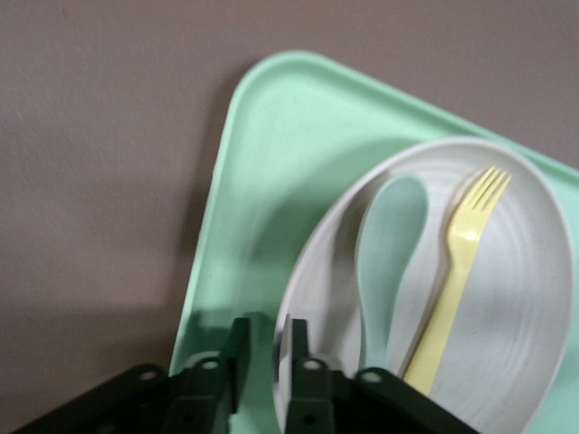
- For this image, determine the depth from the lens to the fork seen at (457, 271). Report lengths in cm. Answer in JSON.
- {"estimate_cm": 19.2}
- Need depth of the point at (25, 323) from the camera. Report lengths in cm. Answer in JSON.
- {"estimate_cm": 13.4}
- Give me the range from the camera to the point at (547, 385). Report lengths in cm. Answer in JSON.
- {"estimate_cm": 21.5}
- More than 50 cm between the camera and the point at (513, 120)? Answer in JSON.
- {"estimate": false}
